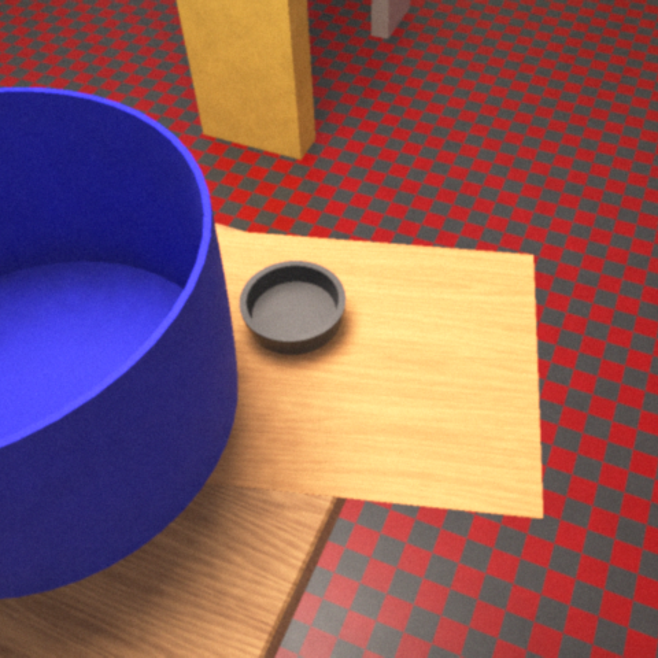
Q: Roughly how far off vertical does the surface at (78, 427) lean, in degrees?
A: 0
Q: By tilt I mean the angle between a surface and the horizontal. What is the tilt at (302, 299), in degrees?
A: 0
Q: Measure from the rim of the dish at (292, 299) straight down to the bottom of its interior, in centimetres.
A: 1.4
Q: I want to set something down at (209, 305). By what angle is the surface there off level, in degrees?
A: 90
